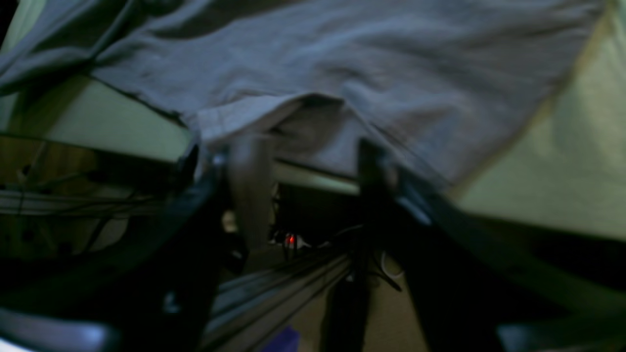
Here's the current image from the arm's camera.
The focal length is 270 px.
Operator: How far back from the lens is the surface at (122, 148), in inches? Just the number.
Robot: 10.9
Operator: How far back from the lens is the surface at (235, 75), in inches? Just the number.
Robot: 9.6
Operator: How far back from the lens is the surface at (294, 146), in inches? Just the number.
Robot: 8.2
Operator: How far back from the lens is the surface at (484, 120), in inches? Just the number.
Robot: 6.9
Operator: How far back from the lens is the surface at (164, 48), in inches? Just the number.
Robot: 11.0
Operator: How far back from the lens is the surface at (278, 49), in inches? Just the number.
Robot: 9.2
